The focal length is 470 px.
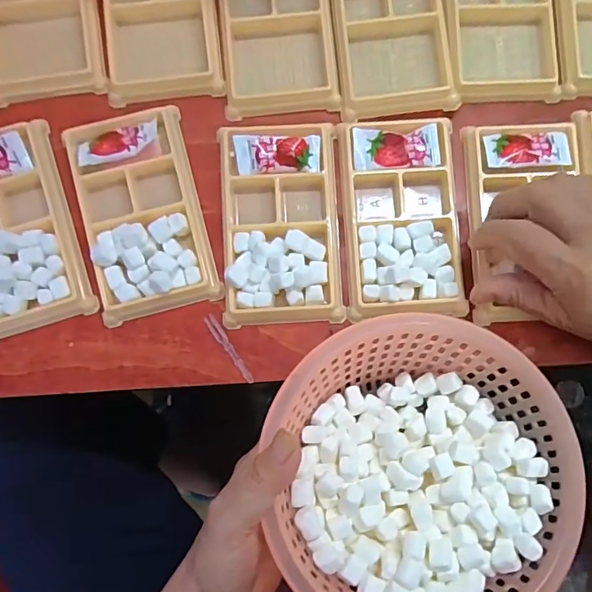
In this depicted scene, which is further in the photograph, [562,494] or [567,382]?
[567,382]

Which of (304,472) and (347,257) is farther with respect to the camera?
(347,257)

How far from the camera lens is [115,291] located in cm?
32.0

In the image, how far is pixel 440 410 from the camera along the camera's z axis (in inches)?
10.96

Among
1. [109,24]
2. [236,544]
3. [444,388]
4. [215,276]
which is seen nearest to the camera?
[236,544]

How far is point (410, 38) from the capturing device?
358 mm

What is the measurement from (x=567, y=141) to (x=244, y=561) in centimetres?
33.5

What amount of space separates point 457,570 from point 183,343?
0.722 ft

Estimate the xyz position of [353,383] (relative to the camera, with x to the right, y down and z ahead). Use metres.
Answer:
(0.039, 0.059, 0.295)

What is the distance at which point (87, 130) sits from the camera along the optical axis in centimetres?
35.4

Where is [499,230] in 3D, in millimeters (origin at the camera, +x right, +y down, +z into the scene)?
(120, -35, 270)

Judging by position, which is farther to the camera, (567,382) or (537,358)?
(567,382)

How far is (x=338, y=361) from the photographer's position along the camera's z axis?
262 millimetres

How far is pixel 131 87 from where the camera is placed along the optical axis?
0.36 metres

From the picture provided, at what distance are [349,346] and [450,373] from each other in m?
0.07

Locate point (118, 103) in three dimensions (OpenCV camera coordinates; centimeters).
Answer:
(-11.9, -12.7, 36.3)

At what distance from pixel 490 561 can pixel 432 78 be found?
12.33 inches

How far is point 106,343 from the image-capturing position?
323mm

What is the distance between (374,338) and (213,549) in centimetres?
13.9

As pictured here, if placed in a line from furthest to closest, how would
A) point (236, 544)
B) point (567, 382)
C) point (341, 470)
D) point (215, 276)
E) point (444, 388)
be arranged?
point (567, 382) → point (215, 276) → point (444, 388) → point (341, 470) → point (236, 544)

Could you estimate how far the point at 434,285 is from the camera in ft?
1.00

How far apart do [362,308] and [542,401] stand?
0.405 ft

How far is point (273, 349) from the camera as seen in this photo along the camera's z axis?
0.32 meters
